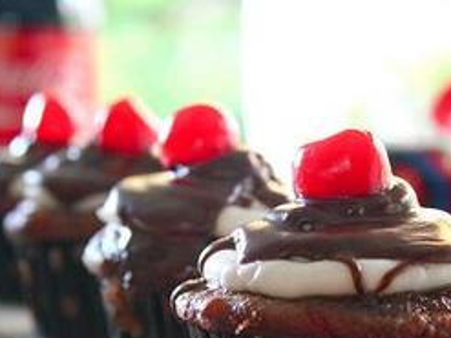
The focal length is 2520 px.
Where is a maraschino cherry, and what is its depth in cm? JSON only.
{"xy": [342, 167], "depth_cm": 55.9}
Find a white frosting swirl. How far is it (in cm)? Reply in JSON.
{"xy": [335, 276], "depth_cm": 54.4}
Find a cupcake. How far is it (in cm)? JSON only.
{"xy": [346, 324], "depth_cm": 54.5}
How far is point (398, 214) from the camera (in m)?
0.56
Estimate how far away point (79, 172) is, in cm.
79.6
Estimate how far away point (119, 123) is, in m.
0.79
